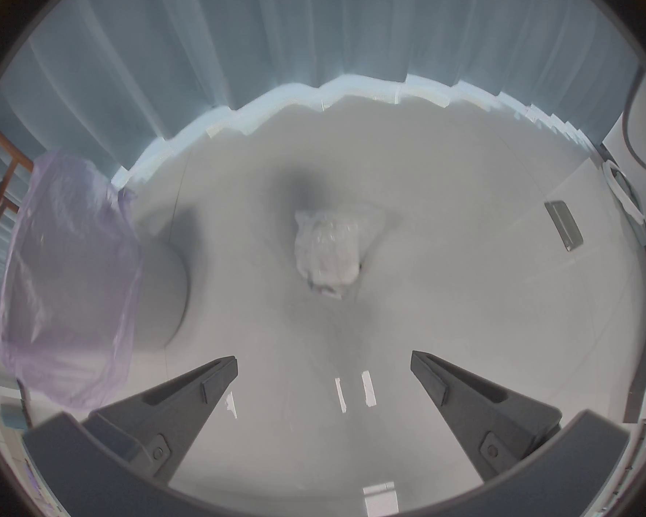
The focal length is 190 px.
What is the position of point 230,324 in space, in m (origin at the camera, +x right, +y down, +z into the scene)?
(-0.124, 0.087, 0.227)

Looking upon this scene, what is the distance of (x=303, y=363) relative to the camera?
0.663ft

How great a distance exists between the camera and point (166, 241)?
291 mm

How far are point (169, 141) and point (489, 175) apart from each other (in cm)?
76.3

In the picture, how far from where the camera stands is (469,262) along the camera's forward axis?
0.731 ft

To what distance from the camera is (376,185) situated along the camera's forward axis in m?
0.281

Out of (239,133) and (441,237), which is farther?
(239,133)

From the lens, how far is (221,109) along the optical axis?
16.37 inches

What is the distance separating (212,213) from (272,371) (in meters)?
0.269

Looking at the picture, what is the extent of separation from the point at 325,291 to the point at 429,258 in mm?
146

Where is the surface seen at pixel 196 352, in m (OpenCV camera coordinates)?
(-0.178, 0.129, 0.216)

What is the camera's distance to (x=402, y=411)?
169 mm

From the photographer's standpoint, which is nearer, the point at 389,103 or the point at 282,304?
the point at 282,304

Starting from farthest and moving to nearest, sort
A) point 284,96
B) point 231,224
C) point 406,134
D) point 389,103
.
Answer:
point 284,96 → point 389,103 → point 406,134 → point 231,224

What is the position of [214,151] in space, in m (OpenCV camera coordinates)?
(-0.252, -0.250, 0.369)

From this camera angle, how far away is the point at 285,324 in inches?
8.69

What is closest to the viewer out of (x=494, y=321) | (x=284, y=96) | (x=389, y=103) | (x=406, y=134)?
(x=494, y=321)

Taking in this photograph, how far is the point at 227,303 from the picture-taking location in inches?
9.35

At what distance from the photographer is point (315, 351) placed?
0.676ft

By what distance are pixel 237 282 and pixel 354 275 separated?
159 millimetres

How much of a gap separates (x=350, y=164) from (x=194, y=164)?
354 mm

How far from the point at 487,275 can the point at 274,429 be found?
1.142ft

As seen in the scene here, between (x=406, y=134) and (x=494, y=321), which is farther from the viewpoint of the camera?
(x=406, y=134)
